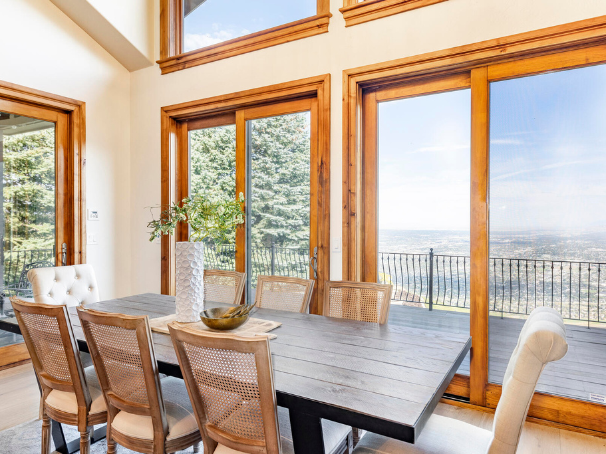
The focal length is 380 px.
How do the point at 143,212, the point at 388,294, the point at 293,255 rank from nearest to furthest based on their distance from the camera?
the point at 388,294 → the point at 293,255 → the point at 143,212

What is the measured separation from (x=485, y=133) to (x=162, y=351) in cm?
233

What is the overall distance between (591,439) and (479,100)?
2.15 meters

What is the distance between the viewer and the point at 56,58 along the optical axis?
362 centimetres

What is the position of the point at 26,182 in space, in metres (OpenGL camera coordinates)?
(-2.49, 0.40, -3.52)

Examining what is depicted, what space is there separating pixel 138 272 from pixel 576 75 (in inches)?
164

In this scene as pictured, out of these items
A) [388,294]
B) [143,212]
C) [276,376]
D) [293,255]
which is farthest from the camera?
[143,212]

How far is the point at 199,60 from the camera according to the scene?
373 cm

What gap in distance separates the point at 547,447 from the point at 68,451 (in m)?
2.60

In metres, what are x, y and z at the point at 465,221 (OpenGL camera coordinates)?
(1.15, 0.04, -2.66)

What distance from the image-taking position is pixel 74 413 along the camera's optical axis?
5.66 feet

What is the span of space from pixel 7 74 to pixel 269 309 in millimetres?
3020

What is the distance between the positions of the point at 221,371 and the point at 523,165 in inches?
89.4

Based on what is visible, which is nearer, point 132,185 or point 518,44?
point 518,44

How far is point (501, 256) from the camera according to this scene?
252 cm

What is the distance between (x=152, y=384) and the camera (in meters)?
1.44

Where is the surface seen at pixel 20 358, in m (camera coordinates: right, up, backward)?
(-2.48, -1.16, -3.43)

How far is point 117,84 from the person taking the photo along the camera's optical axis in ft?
13.6

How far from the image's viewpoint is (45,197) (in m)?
3.66

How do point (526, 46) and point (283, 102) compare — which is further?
point (283, 102)

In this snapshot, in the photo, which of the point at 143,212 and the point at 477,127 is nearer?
the point at 477,127

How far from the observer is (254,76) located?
341 cm

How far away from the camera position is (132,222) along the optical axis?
4.24 meters
